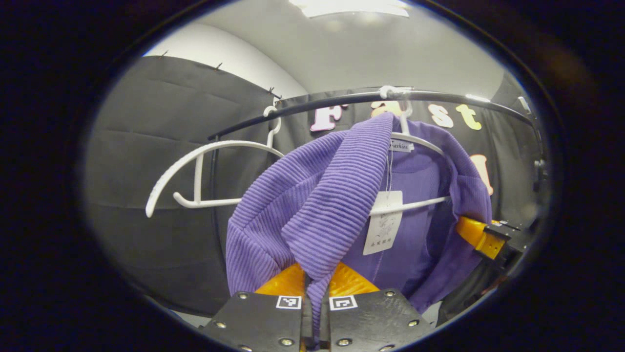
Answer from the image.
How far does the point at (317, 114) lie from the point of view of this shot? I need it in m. approximately 1.031 m
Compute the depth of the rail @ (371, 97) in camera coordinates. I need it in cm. approximately 19.0 cm
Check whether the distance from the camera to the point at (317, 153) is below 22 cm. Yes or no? yes
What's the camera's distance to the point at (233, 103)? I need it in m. approximately 0.858 m
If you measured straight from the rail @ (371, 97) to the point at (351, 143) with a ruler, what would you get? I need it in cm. approximately 13.8 cm
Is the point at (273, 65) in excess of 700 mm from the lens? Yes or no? yes
